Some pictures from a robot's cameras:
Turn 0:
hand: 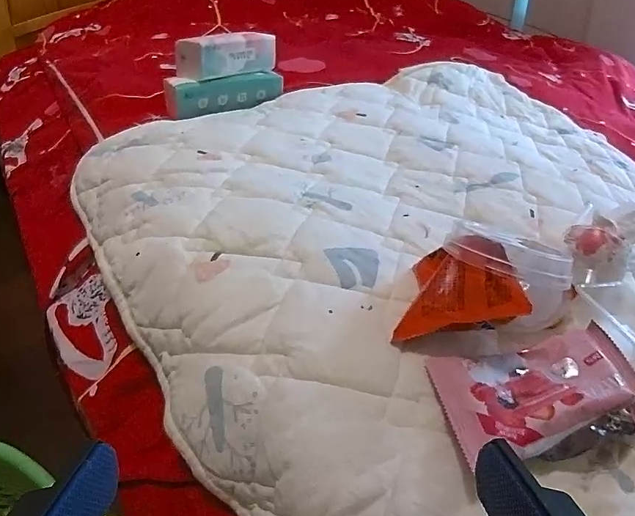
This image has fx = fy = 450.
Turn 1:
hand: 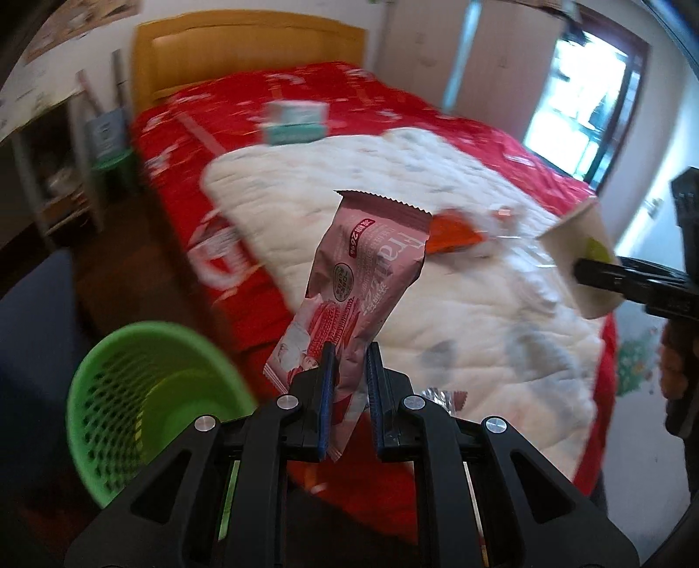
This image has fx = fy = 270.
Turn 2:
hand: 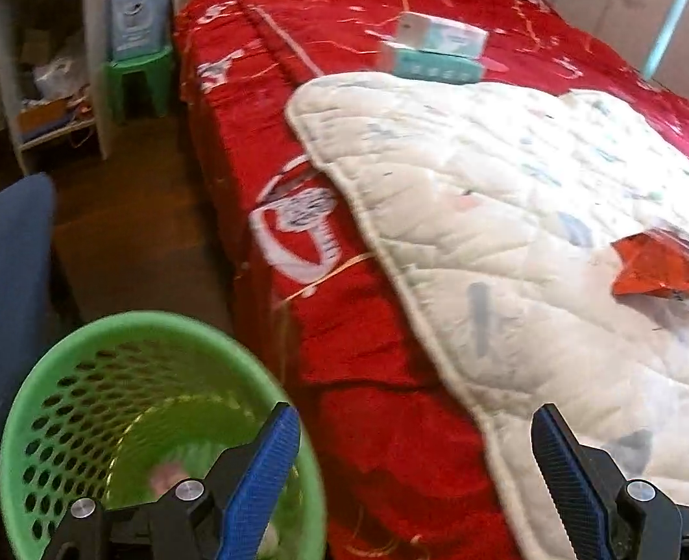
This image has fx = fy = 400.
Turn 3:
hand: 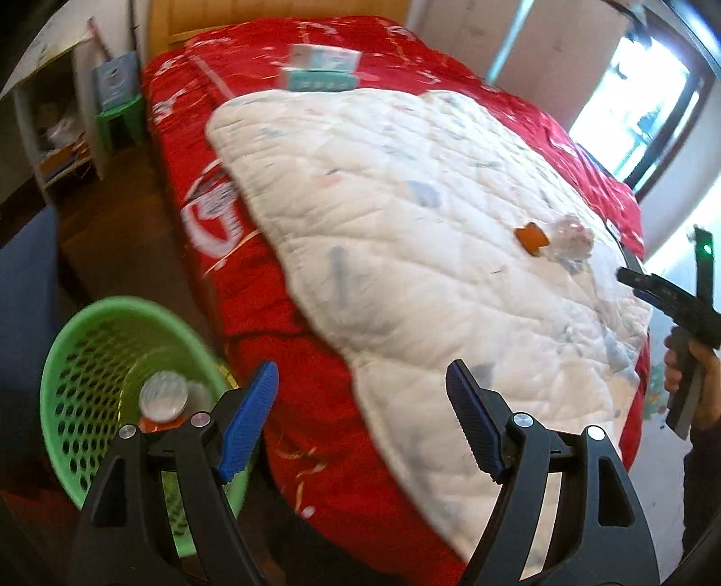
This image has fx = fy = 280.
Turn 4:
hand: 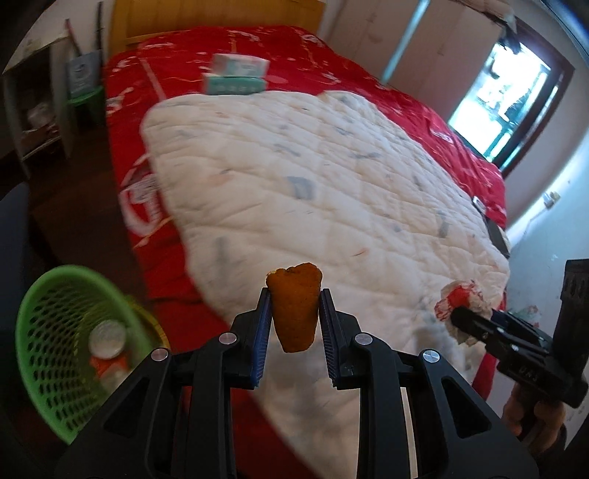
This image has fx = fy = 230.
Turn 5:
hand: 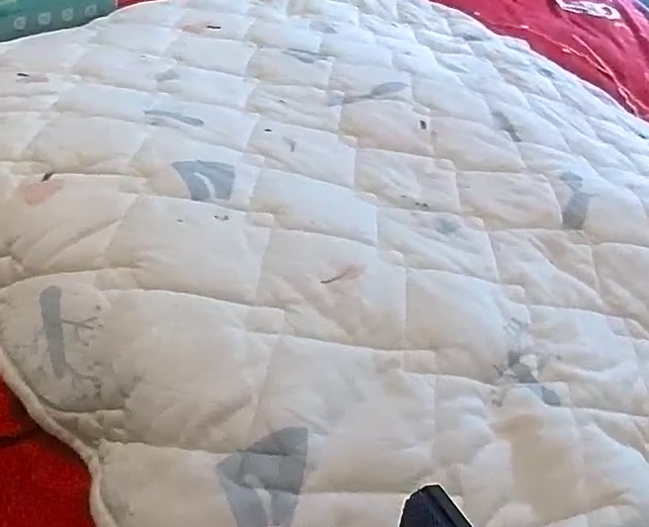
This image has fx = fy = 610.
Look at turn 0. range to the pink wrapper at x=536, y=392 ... 218 millimeters.
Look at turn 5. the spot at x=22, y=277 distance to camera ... 297 millimeters.
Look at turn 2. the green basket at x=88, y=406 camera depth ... 306 millimeters.
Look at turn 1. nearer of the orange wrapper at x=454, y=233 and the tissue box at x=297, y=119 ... The orange wrapper.
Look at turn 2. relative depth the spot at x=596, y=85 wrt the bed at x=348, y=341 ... 570 millimeters.
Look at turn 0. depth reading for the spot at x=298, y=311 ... 273 millimeters.
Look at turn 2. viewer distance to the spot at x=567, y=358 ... 203 millimeters.
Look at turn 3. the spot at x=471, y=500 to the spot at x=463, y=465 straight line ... 32 millimeters.
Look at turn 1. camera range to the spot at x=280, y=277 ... 304 millimeters.
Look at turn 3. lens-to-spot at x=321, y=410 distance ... 205 millimeters.
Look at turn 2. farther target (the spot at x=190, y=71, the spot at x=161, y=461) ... The spot at x=190, y=71.
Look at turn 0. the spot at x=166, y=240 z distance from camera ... 333 millimeters.
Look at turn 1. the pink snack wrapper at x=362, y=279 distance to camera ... 118 millimeters.
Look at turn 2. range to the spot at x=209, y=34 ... 887 millimeters.
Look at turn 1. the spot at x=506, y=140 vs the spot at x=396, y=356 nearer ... The spot at x=396, y=356.
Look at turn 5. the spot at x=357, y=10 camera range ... 772 millimeters.
